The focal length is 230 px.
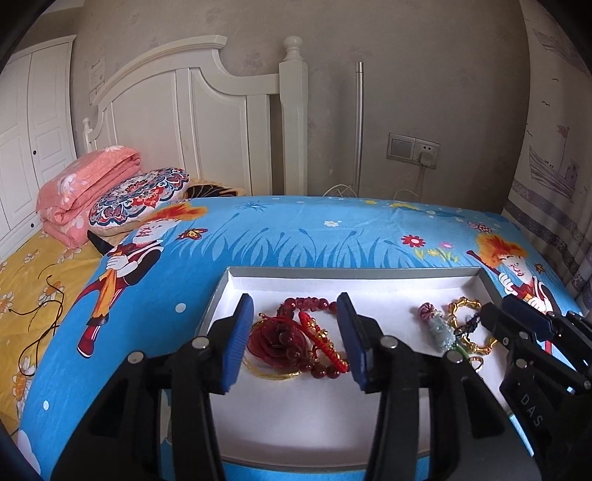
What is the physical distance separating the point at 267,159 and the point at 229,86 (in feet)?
0.985

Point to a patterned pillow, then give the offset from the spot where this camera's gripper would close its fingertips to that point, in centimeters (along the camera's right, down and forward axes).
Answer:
(141,192), offset (-42.9, -17.6, 39.0)

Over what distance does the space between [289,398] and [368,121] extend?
719mm

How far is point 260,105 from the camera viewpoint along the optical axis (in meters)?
0.633

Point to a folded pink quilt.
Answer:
(85, 189)

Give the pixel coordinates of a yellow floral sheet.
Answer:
(26,274)

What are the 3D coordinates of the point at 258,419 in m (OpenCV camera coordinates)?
(-0.026, 0.125, 0.125)

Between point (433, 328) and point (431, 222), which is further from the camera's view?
point (431, 222)

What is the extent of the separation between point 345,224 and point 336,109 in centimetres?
48.3

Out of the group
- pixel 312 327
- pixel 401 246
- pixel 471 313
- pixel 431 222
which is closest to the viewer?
pixel 312 327

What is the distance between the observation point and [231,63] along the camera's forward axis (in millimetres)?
601

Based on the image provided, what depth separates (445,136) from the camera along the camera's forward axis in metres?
0.550

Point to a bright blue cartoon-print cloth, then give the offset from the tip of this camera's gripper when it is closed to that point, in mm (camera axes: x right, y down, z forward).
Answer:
(296,237), offset (2, -43, 185)

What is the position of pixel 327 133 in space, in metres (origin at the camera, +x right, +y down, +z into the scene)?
(0.103, -0.357, 0.671)

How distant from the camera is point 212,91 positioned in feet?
2.100

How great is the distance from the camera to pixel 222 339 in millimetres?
77

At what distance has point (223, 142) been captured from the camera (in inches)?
29.20

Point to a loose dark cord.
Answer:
(60,309)

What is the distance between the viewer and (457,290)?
209 millimetres

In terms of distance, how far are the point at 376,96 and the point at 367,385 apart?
735 millimetres

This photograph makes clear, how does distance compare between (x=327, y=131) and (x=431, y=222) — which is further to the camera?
(x=327, y=131)

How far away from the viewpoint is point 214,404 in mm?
131
